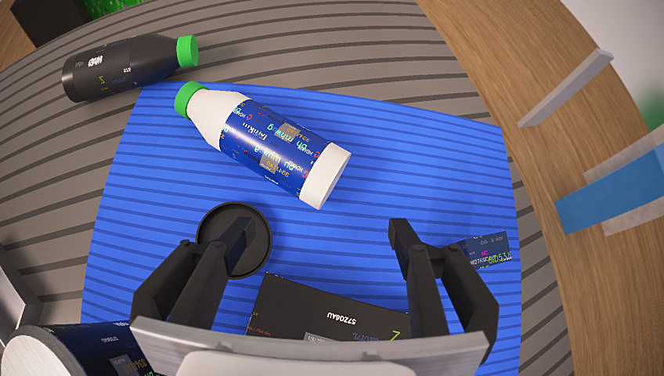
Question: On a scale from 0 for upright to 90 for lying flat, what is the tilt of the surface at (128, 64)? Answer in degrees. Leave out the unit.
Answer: 39

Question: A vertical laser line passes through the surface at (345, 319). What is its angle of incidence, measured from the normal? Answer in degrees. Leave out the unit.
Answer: 0

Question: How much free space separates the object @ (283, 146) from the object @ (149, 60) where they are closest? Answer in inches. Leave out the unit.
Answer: 1.2

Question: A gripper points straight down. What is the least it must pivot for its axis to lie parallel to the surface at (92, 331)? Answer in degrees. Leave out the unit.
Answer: 0

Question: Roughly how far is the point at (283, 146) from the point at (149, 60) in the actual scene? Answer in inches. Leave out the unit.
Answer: 6.0

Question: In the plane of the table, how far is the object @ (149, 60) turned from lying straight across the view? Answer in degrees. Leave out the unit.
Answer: 9

